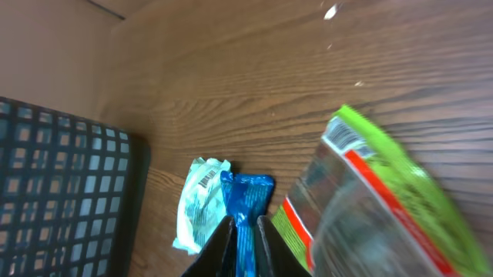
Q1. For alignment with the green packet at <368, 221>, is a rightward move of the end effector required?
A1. yes

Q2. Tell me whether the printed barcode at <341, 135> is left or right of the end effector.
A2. right

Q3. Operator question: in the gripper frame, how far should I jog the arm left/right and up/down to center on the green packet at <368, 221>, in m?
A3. right by 0.076 m, down by 0.040 m

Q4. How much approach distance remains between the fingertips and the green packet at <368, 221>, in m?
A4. 0.046 m

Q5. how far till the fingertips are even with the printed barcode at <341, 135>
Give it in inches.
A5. 4.2 in

